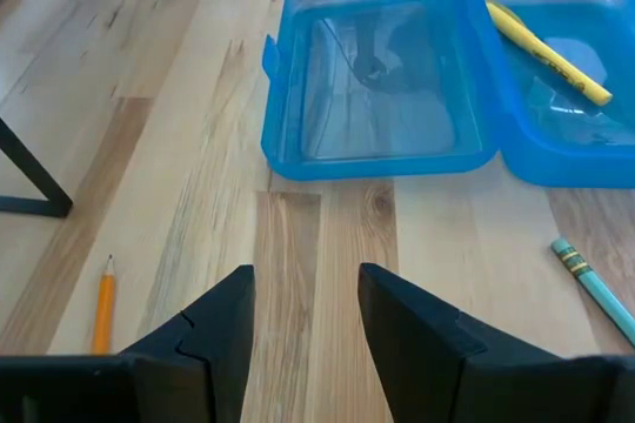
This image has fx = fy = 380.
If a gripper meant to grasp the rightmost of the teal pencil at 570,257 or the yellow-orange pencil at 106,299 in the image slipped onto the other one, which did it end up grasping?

The yellow-orange pencil.

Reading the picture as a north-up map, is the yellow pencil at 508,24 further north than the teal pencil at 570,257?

Yes.

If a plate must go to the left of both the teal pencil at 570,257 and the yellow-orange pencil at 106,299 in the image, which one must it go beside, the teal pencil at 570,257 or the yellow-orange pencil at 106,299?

The yellow-orange pencil.

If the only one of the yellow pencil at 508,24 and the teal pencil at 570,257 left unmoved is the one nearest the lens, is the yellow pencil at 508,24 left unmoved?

No.

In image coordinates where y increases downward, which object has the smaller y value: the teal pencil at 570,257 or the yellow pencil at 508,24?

The yellow pencil.

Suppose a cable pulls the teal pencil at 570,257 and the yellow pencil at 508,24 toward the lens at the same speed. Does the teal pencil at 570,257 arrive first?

Yes.

